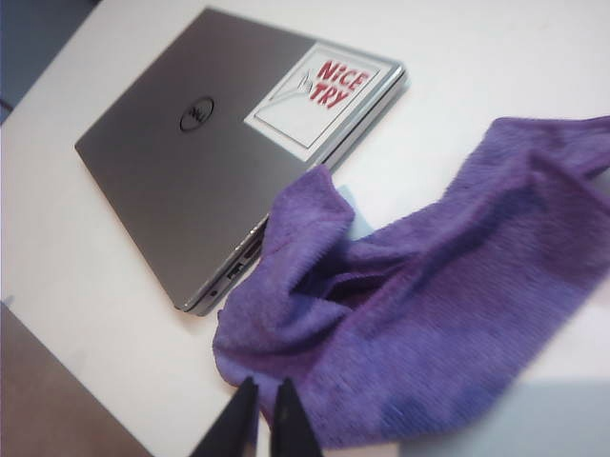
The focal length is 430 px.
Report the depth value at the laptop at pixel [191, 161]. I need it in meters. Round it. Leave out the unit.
0.37
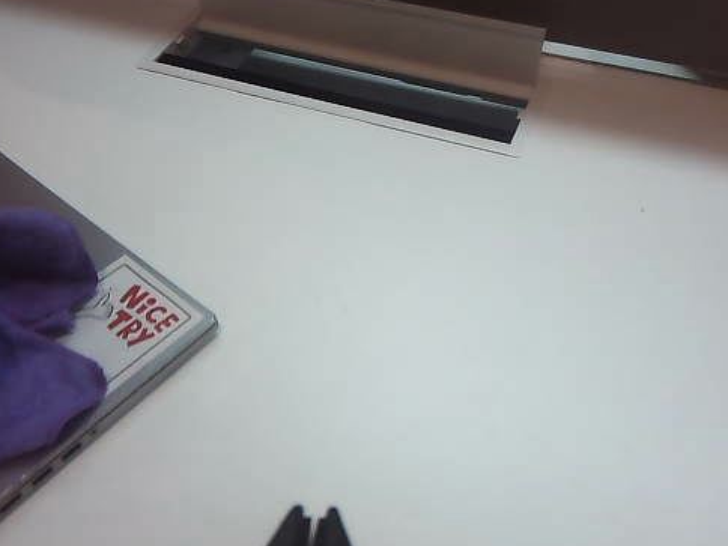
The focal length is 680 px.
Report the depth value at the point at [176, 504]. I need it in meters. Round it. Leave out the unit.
0.41
